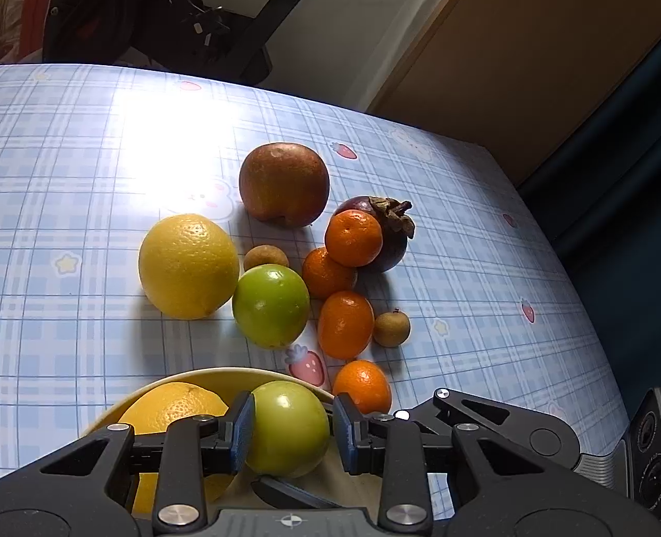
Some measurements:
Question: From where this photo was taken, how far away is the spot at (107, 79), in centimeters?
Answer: Around 31.0 cm.

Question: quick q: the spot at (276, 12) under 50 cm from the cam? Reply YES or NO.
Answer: NO

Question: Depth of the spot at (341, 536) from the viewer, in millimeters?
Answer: Depth: 52 mm.

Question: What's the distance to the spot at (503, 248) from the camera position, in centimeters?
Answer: The depth is 45.2 cm.

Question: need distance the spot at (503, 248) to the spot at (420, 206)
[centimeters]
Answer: Around 13.5 cm, point to point.

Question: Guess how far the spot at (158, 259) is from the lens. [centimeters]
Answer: It's about 18.2 cm away.

